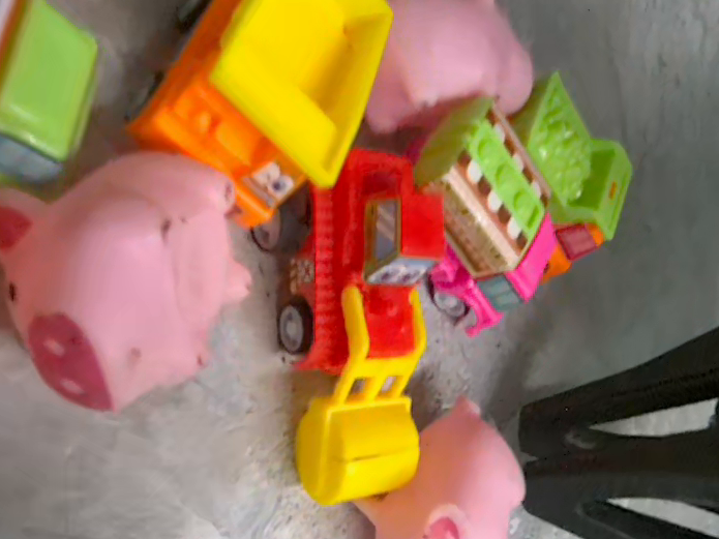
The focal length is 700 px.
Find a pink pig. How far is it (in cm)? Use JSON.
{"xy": [117, 263], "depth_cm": 9.7}
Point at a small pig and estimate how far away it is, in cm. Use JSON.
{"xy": [455, 56], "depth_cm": 15.4}
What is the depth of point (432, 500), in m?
0.153
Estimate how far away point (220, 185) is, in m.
0.115
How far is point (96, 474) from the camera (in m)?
0.130
